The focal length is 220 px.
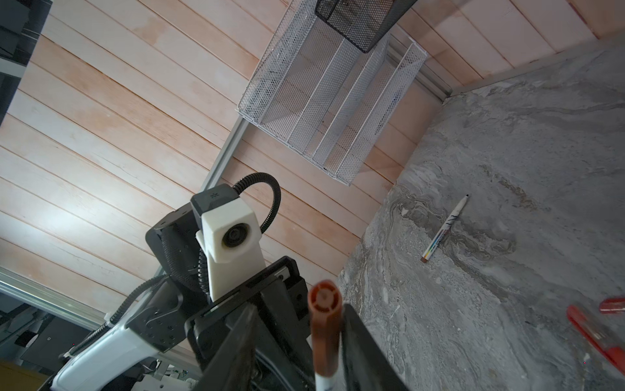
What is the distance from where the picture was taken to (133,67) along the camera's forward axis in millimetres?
548

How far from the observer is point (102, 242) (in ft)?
1.991

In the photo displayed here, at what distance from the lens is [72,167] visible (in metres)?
0.570

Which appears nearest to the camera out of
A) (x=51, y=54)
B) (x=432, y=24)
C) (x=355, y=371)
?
(x=355, y=371)

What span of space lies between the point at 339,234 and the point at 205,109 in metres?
0.506

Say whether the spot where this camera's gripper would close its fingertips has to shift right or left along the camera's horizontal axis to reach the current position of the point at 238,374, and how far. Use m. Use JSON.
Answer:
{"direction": "left", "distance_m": 0.017}

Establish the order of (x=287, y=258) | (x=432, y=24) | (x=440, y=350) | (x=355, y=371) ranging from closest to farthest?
(x=355, y=371) < (x=287, y=258) < (x=440, y=350) < (x=432, y=24)

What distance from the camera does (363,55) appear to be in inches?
20.80

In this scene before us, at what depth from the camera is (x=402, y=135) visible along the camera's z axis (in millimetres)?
642

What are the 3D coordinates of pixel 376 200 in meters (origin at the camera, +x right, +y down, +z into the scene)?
(0.242, 0.024, 0.669)

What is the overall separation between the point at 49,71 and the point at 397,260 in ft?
2.988

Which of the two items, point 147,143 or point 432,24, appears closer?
point 432,24

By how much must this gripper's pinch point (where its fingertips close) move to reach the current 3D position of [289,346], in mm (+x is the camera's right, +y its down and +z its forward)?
(-4, 42, 45)

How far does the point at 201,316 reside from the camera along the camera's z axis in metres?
0.166

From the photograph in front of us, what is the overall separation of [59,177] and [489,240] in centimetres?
93.9

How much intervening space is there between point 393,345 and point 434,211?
0.237m

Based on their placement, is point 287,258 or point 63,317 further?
point 63,317

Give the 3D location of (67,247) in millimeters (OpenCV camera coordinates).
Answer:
(-632, 144, 599)

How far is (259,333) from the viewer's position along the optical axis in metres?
0.143

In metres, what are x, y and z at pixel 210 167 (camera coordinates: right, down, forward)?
(-0.240, -0.063, 0.602)

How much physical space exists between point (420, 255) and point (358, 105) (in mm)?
369

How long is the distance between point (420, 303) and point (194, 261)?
351mm

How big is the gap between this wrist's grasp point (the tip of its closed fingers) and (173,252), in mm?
174

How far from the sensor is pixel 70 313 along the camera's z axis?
0.592 metres

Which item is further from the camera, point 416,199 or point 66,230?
point 66,230

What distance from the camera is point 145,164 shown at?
586 millimetres

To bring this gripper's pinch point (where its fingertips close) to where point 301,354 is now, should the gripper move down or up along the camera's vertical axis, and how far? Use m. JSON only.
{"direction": "down", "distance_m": 0.043}
